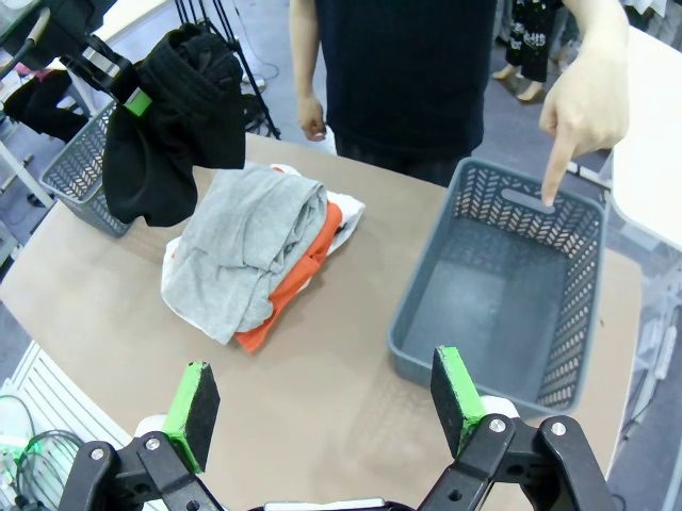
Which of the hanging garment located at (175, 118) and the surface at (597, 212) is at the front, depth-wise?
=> hanging garment located at (175, 118)
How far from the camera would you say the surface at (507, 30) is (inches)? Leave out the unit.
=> 87.0
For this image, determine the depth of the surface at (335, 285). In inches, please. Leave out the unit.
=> 22.6
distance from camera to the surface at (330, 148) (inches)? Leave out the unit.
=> 76.8
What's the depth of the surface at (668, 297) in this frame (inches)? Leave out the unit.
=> 51.0
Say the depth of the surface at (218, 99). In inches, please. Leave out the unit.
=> 12.6
